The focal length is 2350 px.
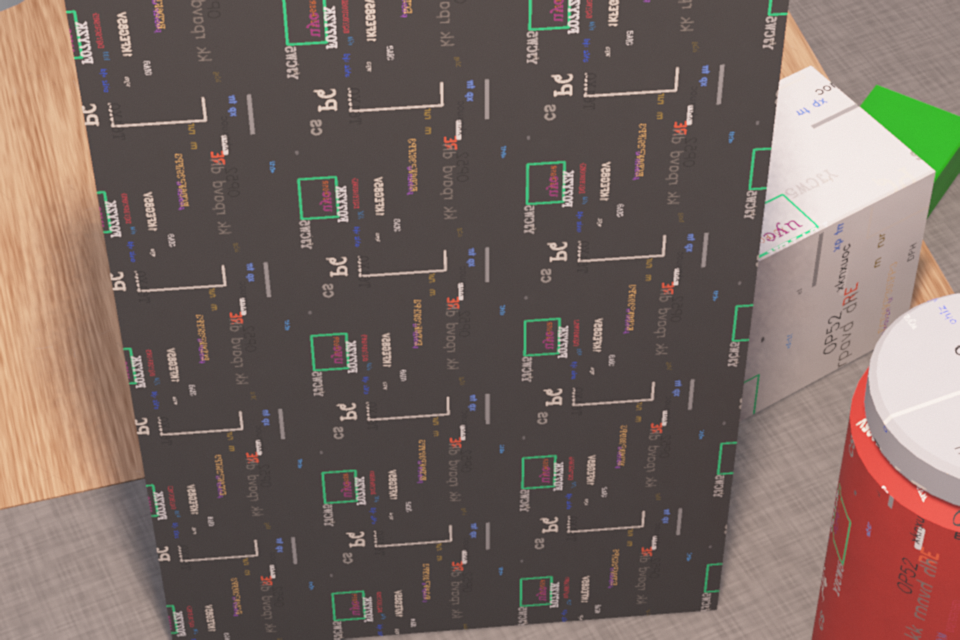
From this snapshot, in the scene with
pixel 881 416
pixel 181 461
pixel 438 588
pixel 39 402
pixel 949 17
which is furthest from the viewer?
pixel 949 17

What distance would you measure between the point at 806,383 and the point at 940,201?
0.383 ft

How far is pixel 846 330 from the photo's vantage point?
0.85m

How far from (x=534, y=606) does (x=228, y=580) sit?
103 millimetres

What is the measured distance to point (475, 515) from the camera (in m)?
0.74

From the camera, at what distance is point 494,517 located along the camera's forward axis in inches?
29.21

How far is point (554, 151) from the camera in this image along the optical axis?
24.78 inches

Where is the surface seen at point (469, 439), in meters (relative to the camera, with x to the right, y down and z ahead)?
(-0.003, 0.036, 0.713)

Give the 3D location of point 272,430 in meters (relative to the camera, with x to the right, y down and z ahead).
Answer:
(-0.062, 0.033, 0.702)

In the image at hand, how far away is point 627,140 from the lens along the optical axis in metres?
0.63

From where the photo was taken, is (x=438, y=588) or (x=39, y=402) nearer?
(x=438, y=588)

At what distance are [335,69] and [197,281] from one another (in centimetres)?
8.5

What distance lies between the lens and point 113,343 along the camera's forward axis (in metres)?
0.87

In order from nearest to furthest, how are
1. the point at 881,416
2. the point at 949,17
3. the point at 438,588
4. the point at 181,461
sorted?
the point at 881,416, the point at 181,461, the point at 438,588, the point at 949,17

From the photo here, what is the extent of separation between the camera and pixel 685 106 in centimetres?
62.2

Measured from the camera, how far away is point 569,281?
66.7 centimetres

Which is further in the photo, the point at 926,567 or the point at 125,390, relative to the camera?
the point at 125,390

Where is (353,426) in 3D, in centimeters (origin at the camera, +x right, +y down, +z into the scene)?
(-3.8, 3.2, 70.4)

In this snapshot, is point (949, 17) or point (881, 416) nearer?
point (881, 416)

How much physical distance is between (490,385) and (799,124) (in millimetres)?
195

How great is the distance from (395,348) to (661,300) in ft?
0.26

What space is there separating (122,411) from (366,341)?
0.20 m

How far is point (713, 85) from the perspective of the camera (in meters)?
0.62
